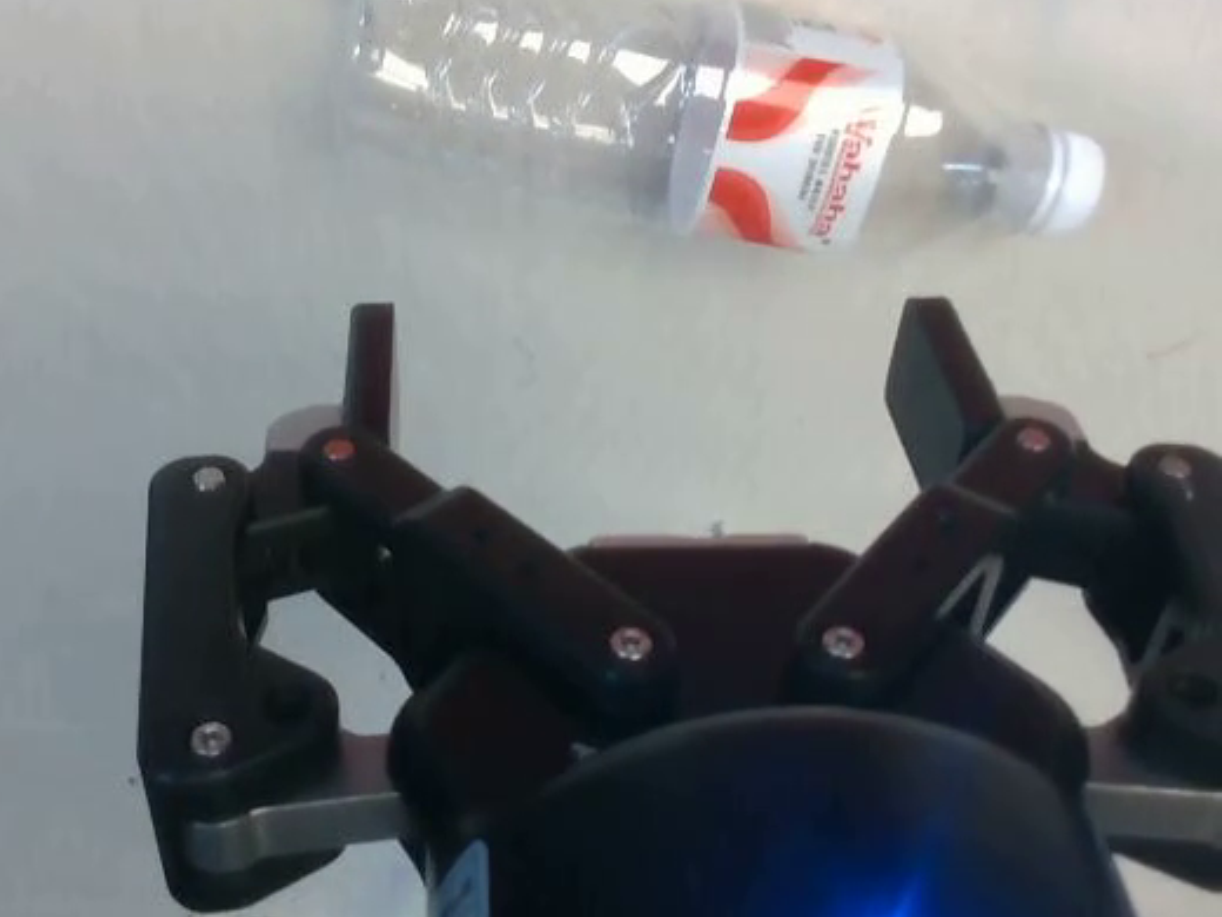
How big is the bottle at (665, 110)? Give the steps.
Physical span ~ 22.3 cm
Edge pixels: (352, 62), (1102, 177)
Span in the image = sqrt((1102 - 352)**2 + (177 - 62)**2) = 759 px
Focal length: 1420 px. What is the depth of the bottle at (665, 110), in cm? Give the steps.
Distance from the camera = focal length * physical span / span in the image = 1420 * 22.3 / 759 = 41.7 cm
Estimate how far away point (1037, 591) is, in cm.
56.6
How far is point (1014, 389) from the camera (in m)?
0.52
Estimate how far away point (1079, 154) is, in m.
0.43
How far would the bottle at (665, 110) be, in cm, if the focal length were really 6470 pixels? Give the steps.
Distance from the camera = focal length * physical span / span in the image = 6470 * 22.3 / 759 = 190.1 cm
